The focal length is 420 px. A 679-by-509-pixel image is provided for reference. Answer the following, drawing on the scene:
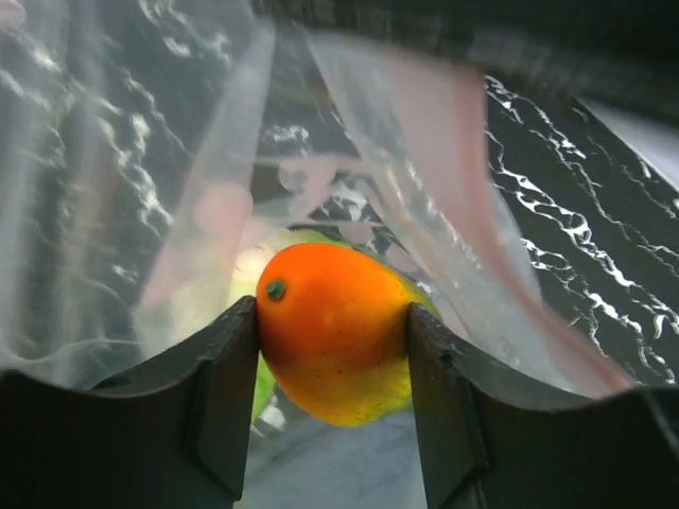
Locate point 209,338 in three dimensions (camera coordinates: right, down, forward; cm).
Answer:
(-3.3, 2.0, 10.4)

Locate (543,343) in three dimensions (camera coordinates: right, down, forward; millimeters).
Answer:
(171, 72, 347)

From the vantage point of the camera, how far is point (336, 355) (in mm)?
132

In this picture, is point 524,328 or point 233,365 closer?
point 233,365

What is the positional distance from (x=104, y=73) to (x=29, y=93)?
6.4 centimetres

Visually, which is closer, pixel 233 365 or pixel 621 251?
pixel 233 365

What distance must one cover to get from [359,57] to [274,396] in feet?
1.061

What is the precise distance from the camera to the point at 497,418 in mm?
65

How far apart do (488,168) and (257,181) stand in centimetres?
21.5

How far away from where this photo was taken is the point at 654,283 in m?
0.375

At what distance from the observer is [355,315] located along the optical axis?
13.2 centimetres

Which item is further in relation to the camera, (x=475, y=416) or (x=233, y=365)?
(x=233, y=365)

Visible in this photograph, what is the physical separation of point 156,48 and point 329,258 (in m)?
0.354

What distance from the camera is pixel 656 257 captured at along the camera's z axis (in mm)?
383

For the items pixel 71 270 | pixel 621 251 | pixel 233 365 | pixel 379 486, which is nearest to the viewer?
pixel 233 365

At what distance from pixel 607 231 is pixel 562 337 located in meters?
0.116

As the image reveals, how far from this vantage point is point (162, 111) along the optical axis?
14.44 inches

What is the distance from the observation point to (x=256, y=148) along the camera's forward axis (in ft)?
1.204

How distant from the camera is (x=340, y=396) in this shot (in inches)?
5.41

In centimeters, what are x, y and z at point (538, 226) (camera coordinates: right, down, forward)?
(18.1, -2.9, 37.8)

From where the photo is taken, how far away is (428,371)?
0.107 meters

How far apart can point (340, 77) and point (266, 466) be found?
1.119 ft

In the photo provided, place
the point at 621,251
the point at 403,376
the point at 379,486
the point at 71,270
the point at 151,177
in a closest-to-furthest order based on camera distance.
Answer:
the point at 403,376 → the point at 379,486 → the point at 71,270 → the point at 151,177 → the point at 621,251
